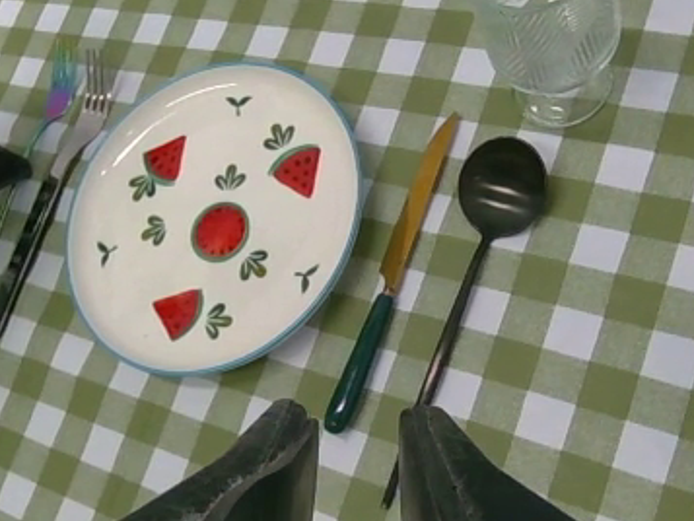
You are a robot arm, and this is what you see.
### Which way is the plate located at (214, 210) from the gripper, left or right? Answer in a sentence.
Relative to the end effector, the plate located at (214, 210) falls on the left.

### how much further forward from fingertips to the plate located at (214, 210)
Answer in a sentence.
The remaining forward travel before the fingers are even with the plate located at (214, 210) is 280 millimeters.

